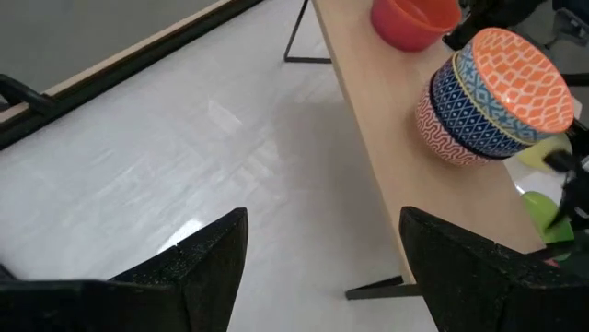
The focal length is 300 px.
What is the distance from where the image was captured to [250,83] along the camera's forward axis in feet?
1.620

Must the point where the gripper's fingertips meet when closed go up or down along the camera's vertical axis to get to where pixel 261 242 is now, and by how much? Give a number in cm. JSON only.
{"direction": "down", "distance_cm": 7.7}

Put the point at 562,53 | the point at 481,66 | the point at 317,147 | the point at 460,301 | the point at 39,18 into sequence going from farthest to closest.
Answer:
the point at 562,53 → the point at 39,18 → the point at 317,147 → the point at 481,66 → the point at 460,301

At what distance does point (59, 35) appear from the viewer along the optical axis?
3.914ft

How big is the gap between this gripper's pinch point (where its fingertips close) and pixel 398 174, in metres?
0.230

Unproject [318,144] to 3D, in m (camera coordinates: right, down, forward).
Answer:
(0.035, -0.040, 0.486)

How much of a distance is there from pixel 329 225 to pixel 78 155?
34.0 cm

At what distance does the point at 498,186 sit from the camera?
1.176 ft

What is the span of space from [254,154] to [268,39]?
23.9 cm

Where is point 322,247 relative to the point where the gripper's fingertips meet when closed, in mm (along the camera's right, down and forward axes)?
(25, 90, 307)

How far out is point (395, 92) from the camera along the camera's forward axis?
1.207ft

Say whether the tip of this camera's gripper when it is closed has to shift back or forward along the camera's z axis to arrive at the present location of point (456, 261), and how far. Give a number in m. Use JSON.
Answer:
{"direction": "back", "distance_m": 0.036}

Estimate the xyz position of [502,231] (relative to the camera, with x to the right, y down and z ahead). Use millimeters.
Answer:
(231, 69, 331)

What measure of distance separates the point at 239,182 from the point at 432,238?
355 millimetres

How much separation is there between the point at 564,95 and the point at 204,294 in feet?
1.178

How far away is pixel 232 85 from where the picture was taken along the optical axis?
1.577ft

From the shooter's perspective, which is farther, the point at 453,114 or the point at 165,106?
the point at 165,106

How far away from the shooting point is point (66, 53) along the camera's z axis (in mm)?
1171

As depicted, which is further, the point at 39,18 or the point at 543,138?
the point at 39,18

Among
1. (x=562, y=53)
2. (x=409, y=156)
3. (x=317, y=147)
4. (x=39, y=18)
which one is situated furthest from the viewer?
(x=562, y=53)

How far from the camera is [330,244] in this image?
1.385ft

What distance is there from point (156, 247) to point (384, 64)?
363 mm

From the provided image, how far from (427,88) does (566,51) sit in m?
2.552

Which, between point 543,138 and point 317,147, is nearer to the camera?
point 543,138

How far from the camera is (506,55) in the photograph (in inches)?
10.90

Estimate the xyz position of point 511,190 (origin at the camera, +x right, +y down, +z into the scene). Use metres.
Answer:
(0.263, 0.026, 0.363)

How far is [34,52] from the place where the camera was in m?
1.133
